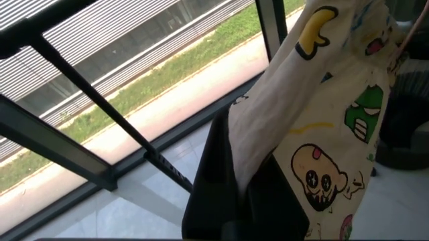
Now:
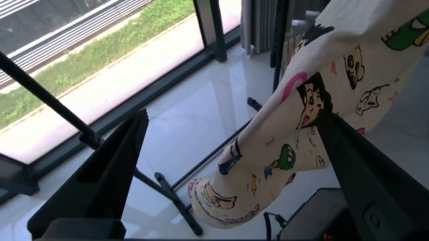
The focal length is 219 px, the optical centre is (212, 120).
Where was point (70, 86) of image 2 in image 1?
[151, 97]
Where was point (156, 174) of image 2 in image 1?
hidden
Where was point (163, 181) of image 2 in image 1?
hidden
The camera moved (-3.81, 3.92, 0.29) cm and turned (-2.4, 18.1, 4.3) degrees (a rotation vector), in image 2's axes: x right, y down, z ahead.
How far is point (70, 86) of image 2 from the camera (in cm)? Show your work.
Same point in image 1: (151, 97)
Lens distortion: small
Corrected for the turn = (151, 97) rotated by (2.4, -18.1, -4.3) degrees = (63, 91)
Disparity in x = 63 − 70 = -7 px, too small to triangulate
Depth ≈ 160.8 cm
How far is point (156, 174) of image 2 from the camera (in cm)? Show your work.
Same point in image 1: hidden, so can't triangulate
Depth ≈ 94.5 cm
